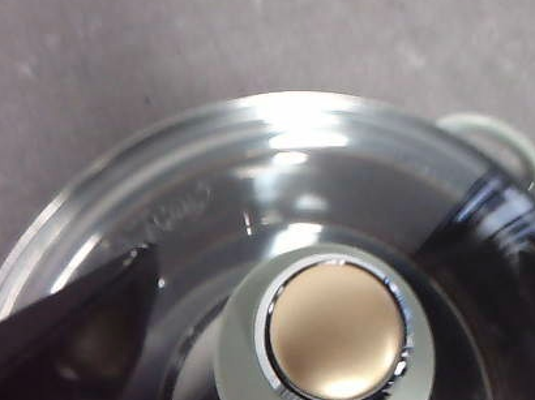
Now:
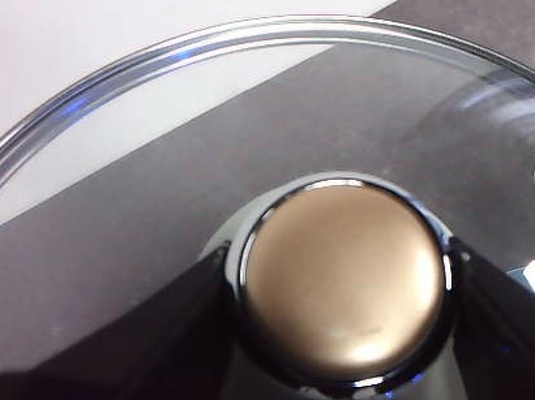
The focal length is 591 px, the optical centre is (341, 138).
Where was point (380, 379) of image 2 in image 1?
moved
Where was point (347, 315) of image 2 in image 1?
moved
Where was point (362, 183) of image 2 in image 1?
moved
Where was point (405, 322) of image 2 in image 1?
moved
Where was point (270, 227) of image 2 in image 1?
moved
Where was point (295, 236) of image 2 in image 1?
moved
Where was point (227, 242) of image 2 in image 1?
on the gripper
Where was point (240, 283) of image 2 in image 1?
on the gripper
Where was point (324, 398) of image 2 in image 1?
on the gripper
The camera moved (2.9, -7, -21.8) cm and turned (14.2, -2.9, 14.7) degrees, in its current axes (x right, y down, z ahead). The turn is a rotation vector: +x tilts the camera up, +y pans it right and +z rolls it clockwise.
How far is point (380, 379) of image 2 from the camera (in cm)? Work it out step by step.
In image 1: it moved, so can't triangulate
Depth by eye ≈ 9.4 cm
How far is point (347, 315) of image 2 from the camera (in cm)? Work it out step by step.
In image 1: it moved, so can't triangulate
Depth by eye ≈ 9.8 cm
